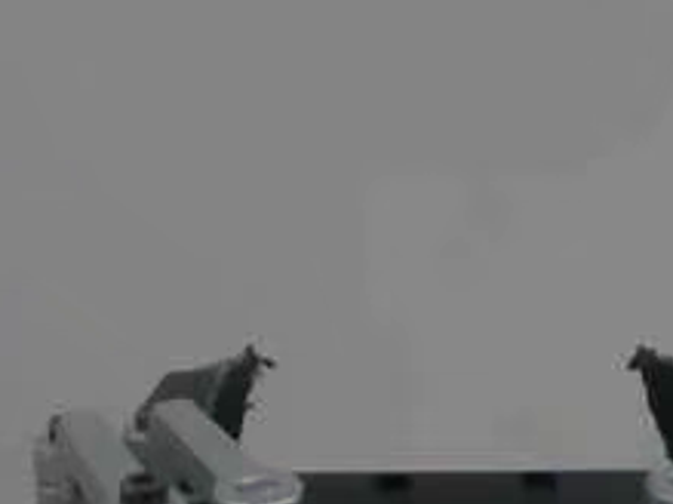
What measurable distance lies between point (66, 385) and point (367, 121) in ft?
0.821

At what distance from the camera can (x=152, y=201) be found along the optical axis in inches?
24.93

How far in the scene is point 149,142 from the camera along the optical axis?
2.049 ft

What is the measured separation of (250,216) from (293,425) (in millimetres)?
141

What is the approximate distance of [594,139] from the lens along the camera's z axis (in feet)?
2.123

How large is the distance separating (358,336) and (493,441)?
0.389ft

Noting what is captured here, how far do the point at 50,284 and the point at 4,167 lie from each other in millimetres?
77

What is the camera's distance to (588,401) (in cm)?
68.8

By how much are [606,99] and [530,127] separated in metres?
0.054

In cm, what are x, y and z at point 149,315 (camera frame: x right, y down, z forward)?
(-11.6, 3.8, 64.9)

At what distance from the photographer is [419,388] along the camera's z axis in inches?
26.64

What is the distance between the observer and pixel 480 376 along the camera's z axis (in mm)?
679

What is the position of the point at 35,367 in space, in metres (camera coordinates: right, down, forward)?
(-0.186, 0.070, 0.650)

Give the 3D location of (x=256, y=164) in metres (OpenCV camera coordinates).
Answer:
(-0.049, -0.056, 0.634)

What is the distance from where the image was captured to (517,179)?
0.650m

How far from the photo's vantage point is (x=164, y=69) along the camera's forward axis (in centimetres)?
61.6

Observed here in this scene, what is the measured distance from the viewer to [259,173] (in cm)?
63.5

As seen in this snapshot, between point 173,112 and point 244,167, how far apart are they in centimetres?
5.5
